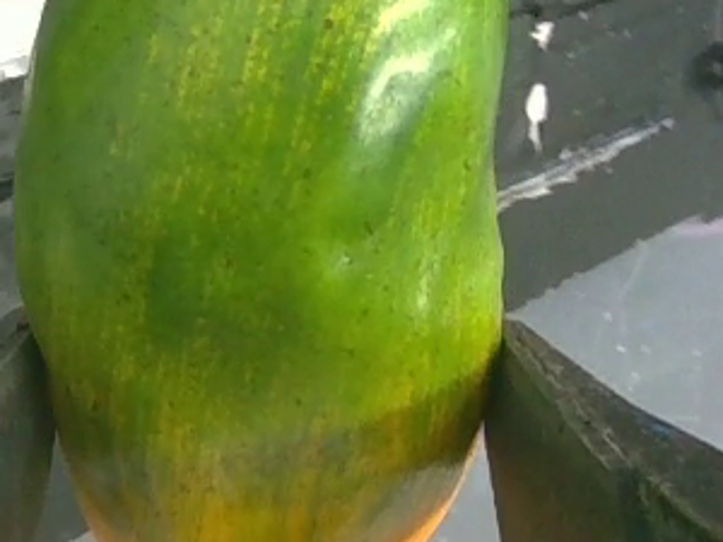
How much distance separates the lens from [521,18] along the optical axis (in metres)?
0.410

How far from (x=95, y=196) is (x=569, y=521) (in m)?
0.060

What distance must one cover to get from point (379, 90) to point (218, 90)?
0.055 feet

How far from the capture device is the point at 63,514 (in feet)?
1.105

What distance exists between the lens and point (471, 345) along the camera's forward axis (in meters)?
0.130

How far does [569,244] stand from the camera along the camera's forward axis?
1.525 ft

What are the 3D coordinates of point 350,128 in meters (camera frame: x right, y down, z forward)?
(-0.001, -0.015, 0.108)

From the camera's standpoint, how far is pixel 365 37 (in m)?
0.105

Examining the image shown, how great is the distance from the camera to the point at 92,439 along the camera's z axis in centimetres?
12.7

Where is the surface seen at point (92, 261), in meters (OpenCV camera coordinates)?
(-0.030, -0.001, 0.116)

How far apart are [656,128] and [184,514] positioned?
402mm

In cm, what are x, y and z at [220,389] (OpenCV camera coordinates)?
(-1.6, 1.3, 11.8)

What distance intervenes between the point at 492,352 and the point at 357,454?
0.024 m

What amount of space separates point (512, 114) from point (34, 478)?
1.053 feet

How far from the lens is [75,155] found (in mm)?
113

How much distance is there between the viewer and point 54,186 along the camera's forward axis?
0.116 meters

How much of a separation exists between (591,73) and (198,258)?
1.191ft

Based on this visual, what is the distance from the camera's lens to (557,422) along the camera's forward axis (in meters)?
0.110
